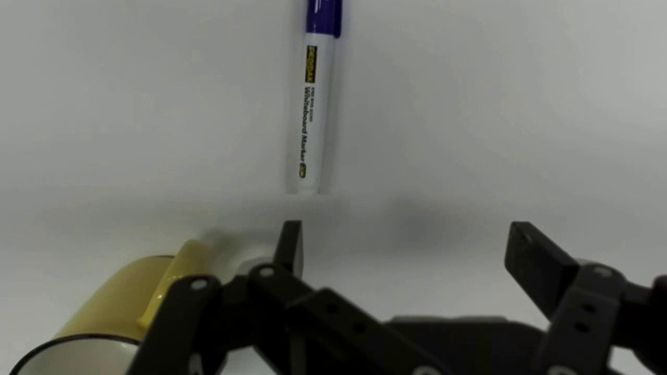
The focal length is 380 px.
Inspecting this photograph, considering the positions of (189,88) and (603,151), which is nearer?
(189,88)

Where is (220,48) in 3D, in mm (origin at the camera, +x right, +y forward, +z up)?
(-66, 218, 81)

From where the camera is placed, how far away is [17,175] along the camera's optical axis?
234 mm

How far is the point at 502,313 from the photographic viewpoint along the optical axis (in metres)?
0.291

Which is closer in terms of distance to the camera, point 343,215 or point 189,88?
point 189,88

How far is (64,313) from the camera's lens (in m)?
0.267

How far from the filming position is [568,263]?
4.92 inches

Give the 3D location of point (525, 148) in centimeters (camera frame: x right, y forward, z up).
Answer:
(12.4, 25.0, 2.7)

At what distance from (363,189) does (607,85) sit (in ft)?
0.543

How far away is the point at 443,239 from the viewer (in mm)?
268

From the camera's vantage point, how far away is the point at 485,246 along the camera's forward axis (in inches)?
10.70

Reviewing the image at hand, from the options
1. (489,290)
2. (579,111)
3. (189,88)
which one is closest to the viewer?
(189,88)

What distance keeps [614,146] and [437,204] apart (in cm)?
12.2

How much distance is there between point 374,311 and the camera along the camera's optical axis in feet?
0.931

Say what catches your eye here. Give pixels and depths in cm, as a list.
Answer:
- pen (316,103): 21.8 cm
- cup (112,299): 20.7 cm

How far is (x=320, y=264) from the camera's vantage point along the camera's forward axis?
0.268 m

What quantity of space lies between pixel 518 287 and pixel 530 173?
8.9cm

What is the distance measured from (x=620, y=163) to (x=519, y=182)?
2.74 inches
